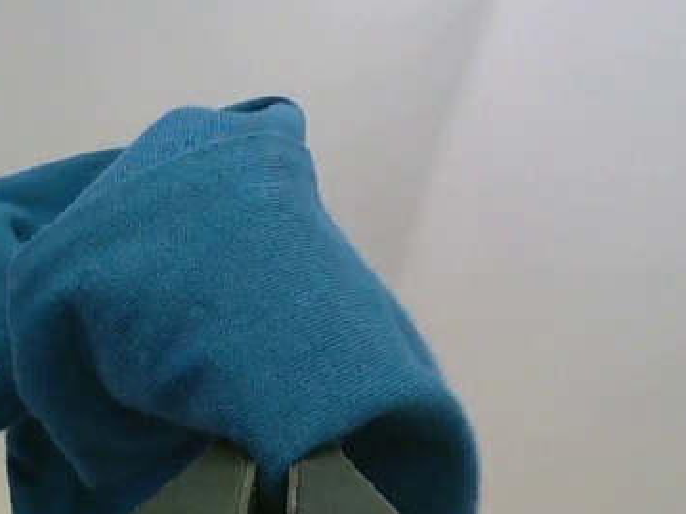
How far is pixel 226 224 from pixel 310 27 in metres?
0.599

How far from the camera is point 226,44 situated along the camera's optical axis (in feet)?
2.098

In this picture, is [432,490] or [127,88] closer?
[432,490]

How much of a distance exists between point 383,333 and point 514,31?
25.72 inches

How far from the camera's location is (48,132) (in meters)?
0.574

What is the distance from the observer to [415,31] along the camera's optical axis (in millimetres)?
707

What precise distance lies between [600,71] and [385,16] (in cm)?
21.2

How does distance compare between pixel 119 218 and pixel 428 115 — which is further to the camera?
pixel 428 115

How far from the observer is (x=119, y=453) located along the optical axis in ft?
0.447

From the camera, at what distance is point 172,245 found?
0.393ft

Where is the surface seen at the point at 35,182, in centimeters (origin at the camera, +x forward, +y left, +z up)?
(16.9, 7.0, 1.7)

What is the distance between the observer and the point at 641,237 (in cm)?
73.9

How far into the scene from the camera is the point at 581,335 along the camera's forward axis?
0.752m

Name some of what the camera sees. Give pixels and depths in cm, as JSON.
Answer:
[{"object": "cloth", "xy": [195, 304], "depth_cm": 11.6}]

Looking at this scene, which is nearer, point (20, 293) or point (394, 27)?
point (20, 293)

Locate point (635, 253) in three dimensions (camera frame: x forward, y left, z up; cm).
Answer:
(74.1, -28.4, 0.3)

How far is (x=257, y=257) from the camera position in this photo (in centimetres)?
11.9

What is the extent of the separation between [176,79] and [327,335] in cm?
55.0
